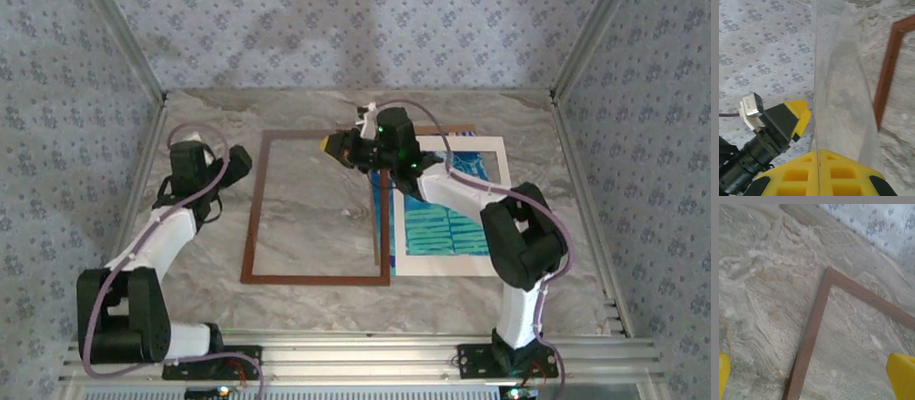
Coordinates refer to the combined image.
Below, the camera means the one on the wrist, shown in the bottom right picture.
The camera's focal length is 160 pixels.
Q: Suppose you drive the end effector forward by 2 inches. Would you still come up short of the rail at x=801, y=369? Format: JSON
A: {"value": true}
